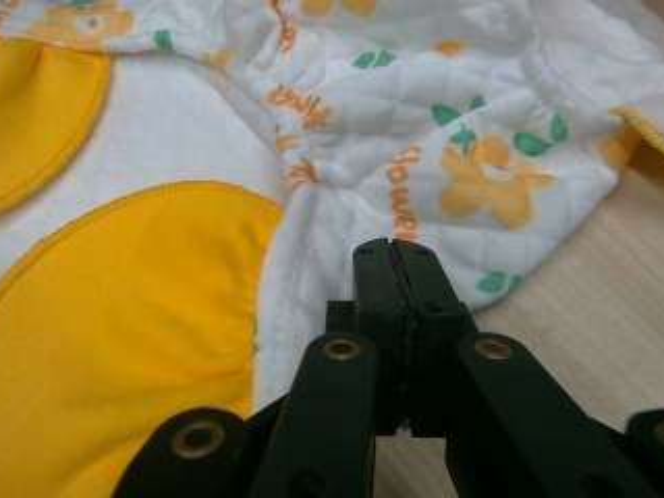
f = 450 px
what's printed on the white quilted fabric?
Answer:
It has orange flowers, green leaves and orange lettering printed on it.
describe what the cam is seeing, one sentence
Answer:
A black gripper with its fingers together is in front of a white floral quilted fabric item with yellow sections, lying on a light wood-look surface.
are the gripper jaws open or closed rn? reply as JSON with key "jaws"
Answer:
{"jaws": "closed"}
How far is the point at (x=505, y=295) from me, looking through this camera? Give it in millimeters. Answer in a sentence.
Answer:
The camera sees the point at (x=505, y=295) at a depth of 102 mm.
How much farther from the camera is the point at (x=30, y=196) than the point at (x=598, y=411)? Give it in millimeters. Answer in a sentence.
Answer:
Subtracting the depth of the point at (x=598, y=411) from that of the point at (x=30, y=196) gives 30 mm.
Need depth of the point at (x=619, y=148) from the camera. Give it in millimeters. Answer in a sentence.
Answer:
Judging by eye, the point at (x=619, y=148) is 113 mm from the camera.
Range to the yellow panel near (x=106, y=312)? Give it in millimeters. Answer in a sentence.
Answer:
The depth of the yellow panel near (x=106, y=312) is 95 mm.
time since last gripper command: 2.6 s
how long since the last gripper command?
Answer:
2.6 s
